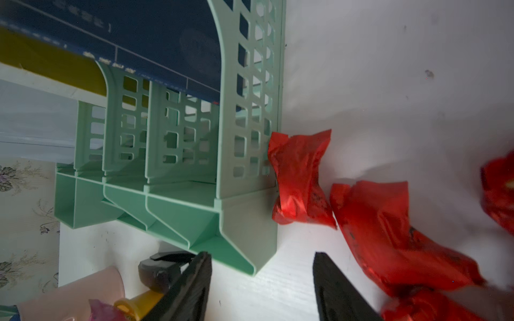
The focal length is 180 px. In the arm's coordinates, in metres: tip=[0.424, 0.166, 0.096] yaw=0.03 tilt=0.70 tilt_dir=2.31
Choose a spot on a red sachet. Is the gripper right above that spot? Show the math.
Red sachet: pixel (295, 154)
Going straight down, the gripper lands at: (302, 221)
Gap right in the picture ≈ 0.005 m (measured in the arm's xy plane; from this camera angle, the point appears left of the landing spot)
Gap up in the picture ≈ 0.057 m
Picture right, in the arm's axes = (cos(yaw), sin(yaw)) = (cos(0.03), sin(0.03)) = (1.000, 0.030)
Picture up, in the arm's axes = (-sin(yaw), cos(yaw)) = (-0.030, 1.000)
Move = gap right · picture right + gap up · picture up = 0.005 · (1.000, 0.030) + 0.057 · (-0.030, 1.000) = (0.003, 0.057) m
New position = tip + move = (0.424, 0.166) + (0.003, 0.057) = (0.427, 0.223) m
Distance to move = √(0.003² + 0.057²) = 0.057 m
Lined up (within 0.02 m)? 0.057 ≥ 0.02, so no
